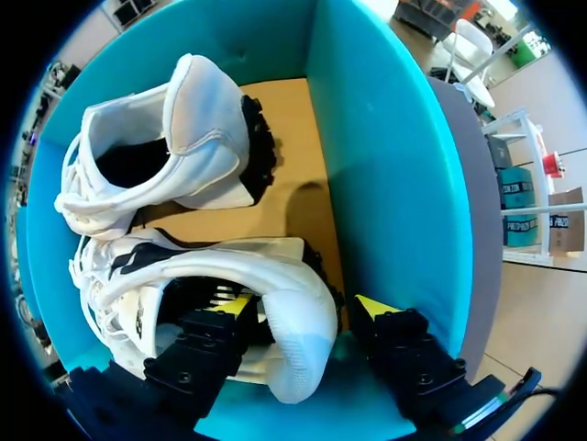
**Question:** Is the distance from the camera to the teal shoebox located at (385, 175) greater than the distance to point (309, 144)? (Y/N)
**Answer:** N

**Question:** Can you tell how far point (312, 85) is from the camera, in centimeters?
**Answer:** It's 15.9 cm away.

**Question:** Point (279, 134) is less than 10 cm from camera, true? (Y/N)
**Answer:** N

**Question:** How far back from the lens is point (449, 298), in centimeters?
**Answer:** 4.7 cm from the camera.

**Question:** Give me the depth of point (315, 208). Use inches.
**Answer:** The camera is 6.9 in from point (315, 208).

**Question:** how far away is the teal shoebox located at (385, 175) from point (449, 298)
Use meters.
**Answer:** About 0.057 m, straight-line.

